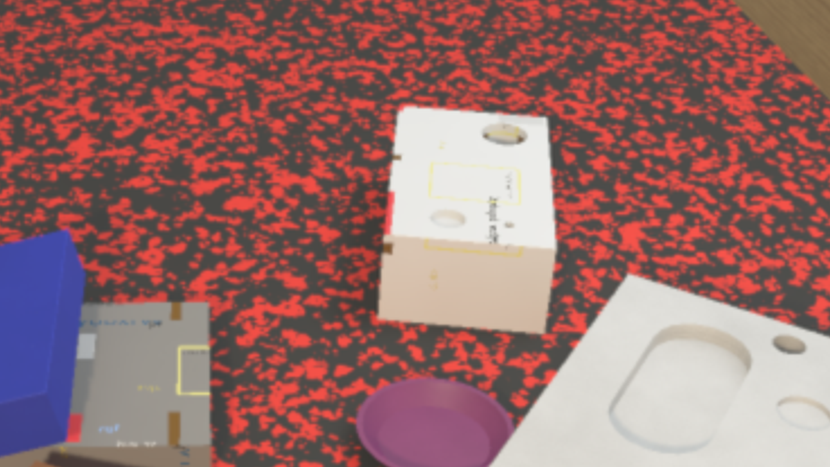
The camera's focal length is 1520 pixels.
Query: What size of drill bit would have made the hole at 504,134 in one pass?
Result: around 2.2 cm
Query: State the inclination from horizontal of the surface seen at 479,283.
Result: around 90°
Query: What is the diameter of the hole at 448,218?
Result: around 1.6 cm
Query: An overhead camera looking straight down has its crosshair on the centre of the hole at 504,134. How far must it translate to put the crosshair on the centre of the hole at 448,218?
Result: around 8.5 cm
